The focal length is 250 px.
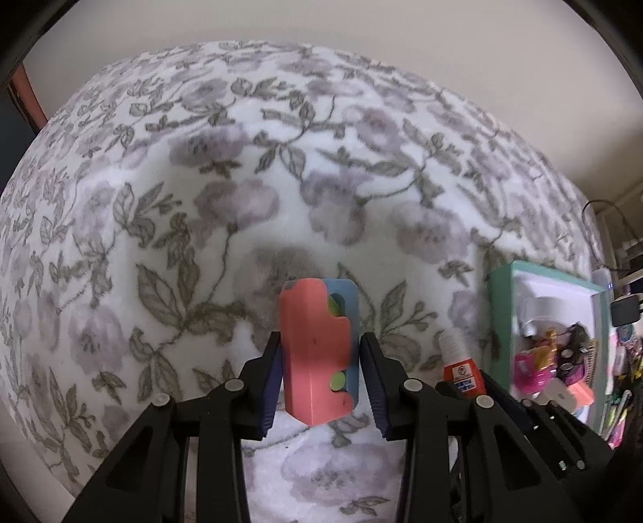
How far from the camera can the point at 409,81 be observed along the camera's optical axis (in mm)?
261

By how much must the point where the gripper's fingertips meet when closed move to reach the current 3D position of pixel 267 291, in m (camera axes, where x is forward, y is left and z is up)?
(0.027, 0.034, 0.025)

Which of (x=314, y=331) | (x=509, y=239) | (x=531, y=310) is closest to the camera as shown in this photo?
(x=314, y=331)

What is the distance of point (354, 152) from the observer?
0.651ft

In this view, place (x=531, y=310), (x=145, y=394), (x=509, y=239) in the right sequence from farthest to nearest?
1. (x=509, y=239)
2. (x=531, y=310)
3. (x=145, y=394)

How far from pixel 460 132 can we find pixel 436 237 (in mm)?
181

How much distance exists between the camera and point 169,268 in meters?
0.152

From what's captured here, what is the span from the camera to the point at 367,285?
6.57 inches

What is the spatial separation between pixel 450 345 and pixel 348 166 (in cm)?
15.9

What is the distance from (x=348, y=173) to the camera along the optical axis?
0.624 feet

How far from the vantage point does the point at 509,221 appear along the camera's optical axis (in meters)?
0.204

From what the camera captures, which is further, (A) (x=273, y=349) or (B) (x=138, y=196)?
(B) (x=138, y=196)

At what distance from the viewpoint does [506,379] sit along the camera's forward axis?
5.26 inches

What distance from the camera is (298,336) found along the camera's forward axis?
0.103 metres

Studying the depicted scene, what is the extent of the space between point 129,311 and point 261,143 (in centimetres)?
17.5

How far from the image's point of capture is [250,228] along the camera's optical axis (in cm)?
16.8

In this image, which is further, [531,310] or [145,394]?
[531,310]

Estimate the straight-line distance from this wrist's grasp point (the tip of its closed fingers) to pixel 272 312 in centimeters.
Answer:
4.0

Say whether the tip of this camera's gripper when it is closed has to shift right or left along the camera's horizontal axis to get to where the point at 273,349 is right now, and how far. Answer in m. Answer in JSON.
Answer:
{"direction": "left", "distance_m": 0.020}

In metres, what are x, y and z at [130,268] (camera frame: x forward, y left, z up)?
(0.148, 0.146, 0.007)

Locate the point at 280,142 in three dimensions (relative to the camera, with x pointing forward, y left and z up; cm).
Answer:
(19.3, 3.5, 11.9)

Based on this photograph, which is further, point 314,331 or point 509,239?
point 509,239

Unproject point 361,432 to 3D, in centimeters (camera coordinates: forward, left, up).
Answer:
(13.9, -2.7, -10.3)

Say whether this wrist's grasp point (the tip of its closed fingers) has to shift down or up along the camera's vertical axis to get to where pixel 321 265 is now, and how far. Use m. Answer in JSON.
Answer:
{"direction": "up", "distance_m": 0.042}

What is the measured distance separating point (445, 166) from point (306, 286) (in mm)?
206

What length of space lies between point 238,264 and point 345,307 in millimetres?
84

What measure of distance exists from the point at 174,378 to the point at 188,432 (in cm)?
8.7
